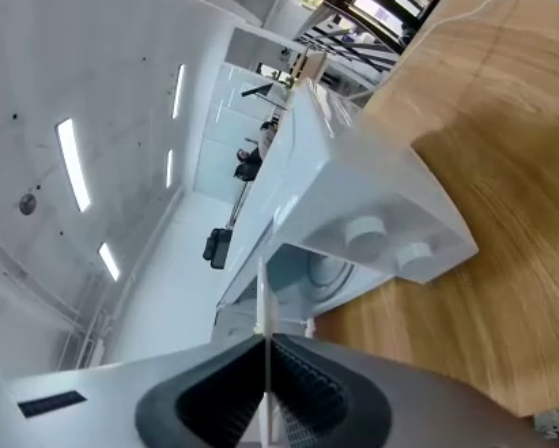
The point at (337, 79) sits 3.10 m from the camera.
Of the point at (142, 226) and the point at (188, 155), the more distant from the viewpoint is the point at (188, 155).
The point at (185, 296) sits 4.82 m from the camera.
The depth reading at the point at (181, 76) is 3.44 m.
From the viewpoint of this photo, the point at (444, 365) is 0.20 m away.
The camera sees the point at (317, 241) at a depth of 0.19 m.
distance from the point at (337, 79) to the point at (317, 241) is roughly 3.95 m
